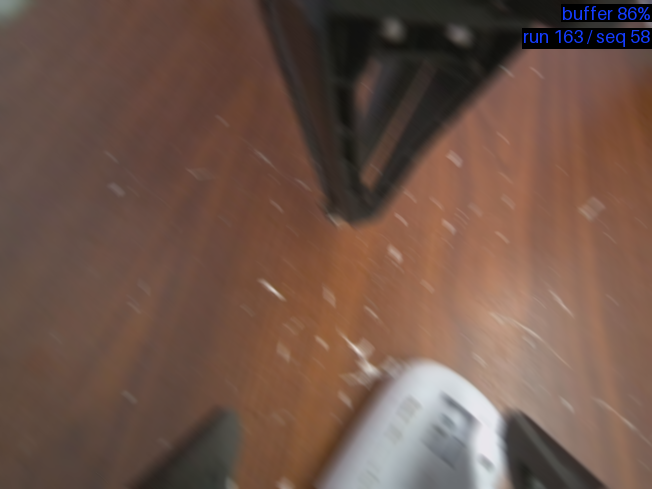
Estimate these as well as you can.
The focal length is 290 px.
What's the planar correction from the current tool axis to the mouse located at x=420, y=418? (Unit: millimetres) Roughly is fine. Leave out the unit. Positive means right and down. (20, 19)
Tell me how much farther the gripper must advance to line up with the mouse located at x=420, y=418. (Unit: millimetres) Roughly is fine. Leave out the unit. 11
